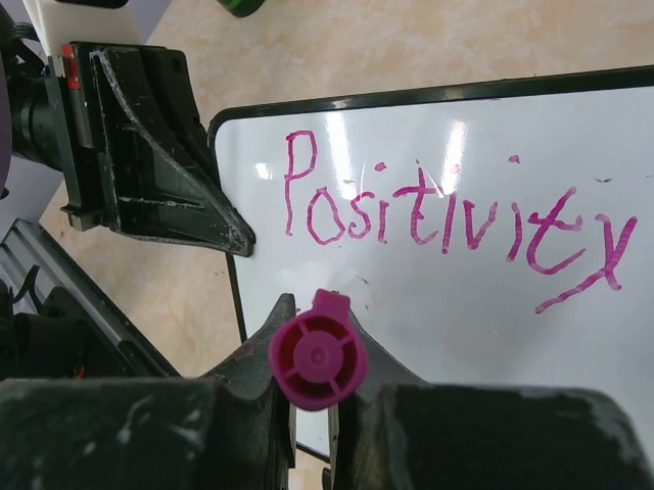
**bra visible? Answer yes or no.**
No

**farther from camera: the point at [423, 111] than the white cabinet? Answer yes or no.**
No white cabinet visible

**How much distance lies between the point at [200, 154] and the point at [165, 342], point to point? Give it in centimetres. Round it. Write numbers in words.**
Twenty-two centimetres

